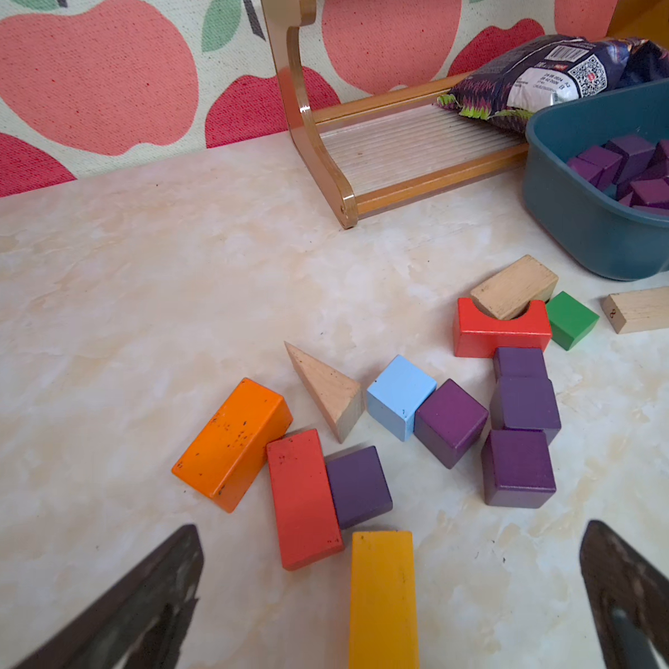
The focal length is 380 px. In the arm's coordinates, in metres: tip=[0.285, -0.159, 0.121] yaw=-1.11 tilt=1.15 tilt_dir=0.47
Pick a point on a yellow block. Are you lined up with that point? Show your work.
Yellow block: pixel (382, 597)
Spot straight below the gripper: (393, 588)
Error right in the picture ≈ -0.005 m
Error up in the picture ≈ -0.003 m
Picture right, in the arm's axes = (cos(yaw), sin(yaw)) = (cos(-1.11), sin(-1.11)) = (0.445, -0.896)
Picture up, in the arm's axes = (-sin(yaw), cos(yaw)) = (0.896, 0.445)
Move = error right × picture right + error up × picture up = -0.005 × (0.445, -0.896) + (-0.003) × (0.896, 0.445) = (-0.005, 0.003) m
Target = tip + move = (0.285, -0.159) + (-0.005, 0.003) = (0.280, -0.156) m
Length of the move = √((-0.005)² + 0.003²) = 0.006 m
Lined up (within 0.02 m)? 0.006 < 0.02, so yes
